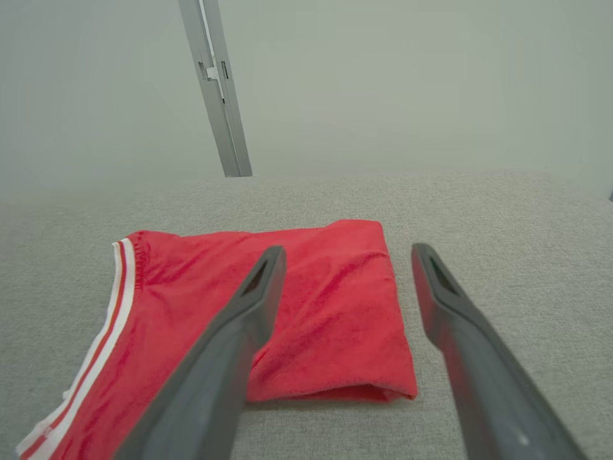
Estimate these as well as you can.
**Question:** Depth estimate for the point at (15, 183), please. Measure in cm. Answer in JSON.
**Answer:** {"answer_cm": 91.5}

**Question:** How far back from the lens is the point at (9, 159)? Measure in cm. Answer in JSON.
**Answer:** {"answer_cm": 87.3}

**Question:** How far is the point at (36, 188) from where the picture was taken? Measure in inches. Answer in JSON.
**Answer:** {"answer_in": 35.9}

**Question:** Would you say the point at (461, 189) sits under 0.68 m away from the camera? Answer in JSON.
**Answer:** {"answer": true}

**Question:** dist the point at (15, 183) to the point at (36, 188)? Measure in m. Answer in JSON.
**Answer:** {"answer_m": 0.064}

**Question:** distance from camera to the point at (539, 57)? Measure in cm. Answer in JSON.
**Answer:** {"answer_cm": 59.8}

